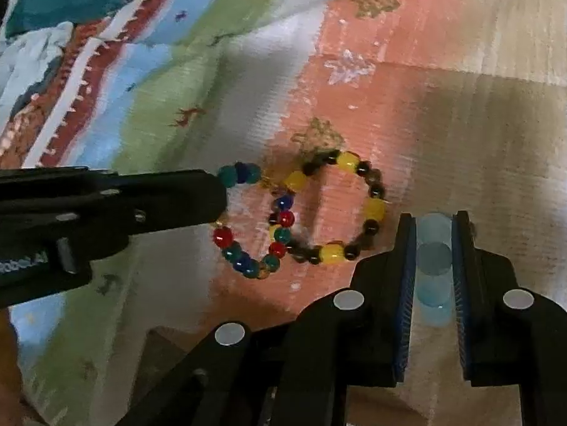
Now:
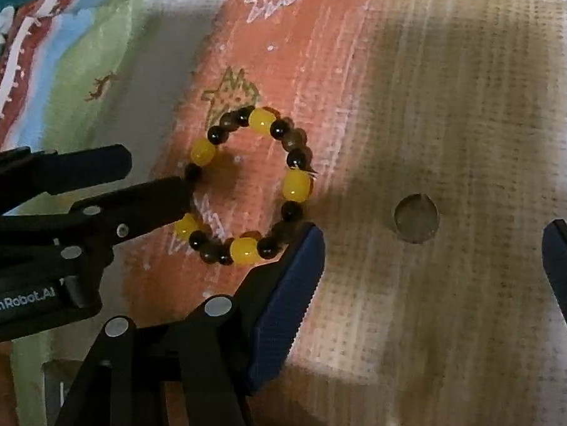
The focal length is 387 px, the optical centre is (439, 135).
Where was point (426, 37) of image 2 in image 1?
[470, 109]
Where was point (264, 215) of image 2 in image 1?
[347, 230]
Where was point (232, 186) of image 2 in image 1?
[319, 207]
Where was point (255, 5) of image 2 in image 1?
[335, 71]
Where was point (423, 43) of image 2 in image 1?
[469, 114]
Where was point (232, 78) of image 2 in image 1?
[320, 127]
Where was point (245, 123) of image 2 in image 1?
[333, 162]
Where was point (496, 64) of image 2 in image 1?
[519, 132]
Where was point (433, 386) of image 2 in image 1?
hidden
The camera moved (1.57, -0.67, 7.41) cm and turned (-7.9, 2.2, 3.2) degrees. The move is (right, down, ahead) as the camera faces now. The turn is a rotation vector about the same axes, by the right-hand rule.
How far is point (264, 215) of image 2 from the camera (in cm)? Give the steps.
In image 1: (347, 230)
Lens distortion: too large to triangulate
Depth: about 15.9 cm
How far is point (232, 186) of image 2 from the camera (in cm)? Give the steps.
In image 1: (319, 207)
Lens distortion: too large to triangulate
Depth: about 16.6 cm
